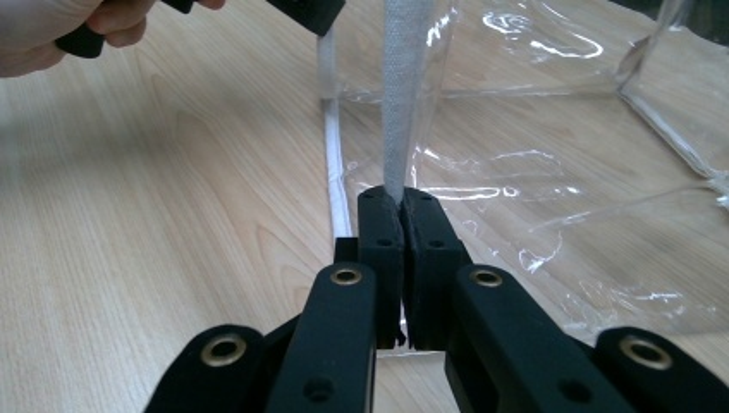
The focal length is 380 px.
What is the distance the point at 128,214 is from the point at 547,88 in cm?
32.1

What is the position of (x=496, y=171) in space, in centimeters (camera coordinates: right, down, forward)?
(8.8, -2.3, 24.8)

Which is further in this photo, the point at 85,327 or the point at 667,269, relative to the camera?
the point at 667,269

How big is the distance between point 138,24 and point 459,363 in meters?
0.239

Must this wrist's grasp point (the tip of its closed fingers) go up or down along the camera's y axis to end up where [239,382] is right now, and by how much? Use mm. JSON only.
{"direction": "down", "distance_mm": 18}

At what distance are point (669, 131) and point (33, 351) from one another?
41.0 cm

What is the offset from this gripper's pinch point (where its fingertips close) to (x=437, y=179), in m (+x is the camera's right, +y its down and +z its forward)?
(0.039, -0.024, 0.129)

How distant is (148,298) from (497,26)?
1.231ft

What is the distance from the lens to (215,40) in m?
0.340

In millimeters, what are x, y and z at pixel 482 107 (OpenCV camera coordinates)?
(92, -76, 289)

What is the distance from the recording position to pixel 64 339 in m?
0.173

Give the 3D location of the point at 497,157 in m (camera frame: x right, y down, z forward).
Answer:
(0.092, -0.033, 0.256)

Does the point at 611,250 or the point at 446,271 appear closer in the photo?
the point at 446,271

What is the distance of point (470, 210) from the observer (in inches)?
8.93

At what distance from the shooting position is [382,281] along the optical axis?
80 mm

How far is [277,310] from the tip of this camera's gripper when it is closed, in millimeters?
101

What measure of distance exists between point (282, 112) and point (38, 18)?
5.58 inches

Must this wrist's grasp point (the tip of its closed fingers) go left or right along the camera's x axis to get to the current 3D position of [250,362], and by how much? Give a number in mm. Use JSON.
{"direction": "left", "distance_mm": 26}

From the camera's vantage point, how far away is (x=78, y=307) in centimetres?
18.3

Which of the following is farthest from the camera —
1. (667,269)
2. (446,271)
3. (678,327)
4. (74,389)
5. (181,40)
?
(181,40)

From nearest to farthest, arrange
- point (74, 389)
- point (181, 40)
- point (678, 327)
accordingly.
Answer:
point (74, 389) → point (678, 327) → point (181, 40)

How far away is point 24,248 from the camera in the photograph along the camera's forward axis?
0.202 meters

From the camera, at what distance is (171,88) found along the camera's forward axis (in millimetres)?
293

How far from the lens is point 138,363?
0.551ft

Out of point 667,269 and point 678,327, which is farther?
point 667,269

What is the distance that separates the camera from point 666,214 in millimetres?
230

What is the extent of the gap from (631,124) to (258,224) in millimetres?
281
